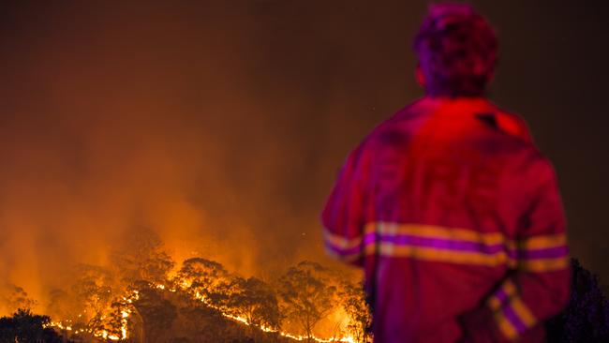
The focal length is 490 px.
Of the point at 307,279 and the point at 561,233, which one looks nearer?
the point at 561,233

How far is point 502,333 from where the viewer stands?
1.46 m

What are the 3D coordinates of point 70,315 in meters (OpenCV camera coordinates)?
(-22.65, 13.93, 47.03)

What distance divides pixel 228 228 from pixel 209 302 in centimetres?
3126

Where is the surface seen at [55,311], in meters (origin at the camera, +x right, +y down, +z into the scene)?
(-24.87, 14.00, 48.53)

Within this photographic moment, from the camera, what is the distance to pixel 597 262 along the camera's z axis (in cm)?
5066

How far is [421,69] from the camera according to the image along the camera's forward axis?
1.76 m

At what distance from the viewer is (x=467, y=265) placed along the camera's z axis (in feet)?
4.76

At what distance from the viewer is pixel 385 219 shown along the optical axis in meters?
1.56

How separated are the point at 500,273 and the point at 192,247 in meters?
66.1

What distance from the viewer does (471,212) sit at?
1479 millimetres

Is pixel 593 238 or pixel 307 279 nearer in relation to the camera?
pixel 307 279

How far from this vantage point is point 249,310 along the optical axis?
35.2 meters

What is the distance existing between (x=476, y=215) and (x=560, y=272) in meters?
0.30

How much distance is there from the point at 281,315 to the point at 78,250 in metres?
37.7

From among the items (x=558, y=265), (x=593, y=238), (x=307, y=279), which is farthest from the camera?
(x=593, y=238)

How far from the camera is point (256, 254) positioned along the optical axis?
6469 cm

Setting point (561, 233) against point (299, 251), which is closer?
point (561, 233)

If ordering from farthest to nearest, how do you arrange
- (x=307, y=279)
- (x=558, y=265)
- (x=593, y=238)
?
(x=593, y=238) > (x=307, y=279) > (x=558, y=265)

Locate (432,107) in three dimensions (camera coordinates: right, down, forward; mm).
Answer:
(422, -212, 1601)

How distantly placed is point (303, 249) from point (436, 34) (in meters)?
63.4

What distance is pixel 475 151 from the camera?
4.92ft

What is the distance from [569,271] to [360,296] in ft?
124
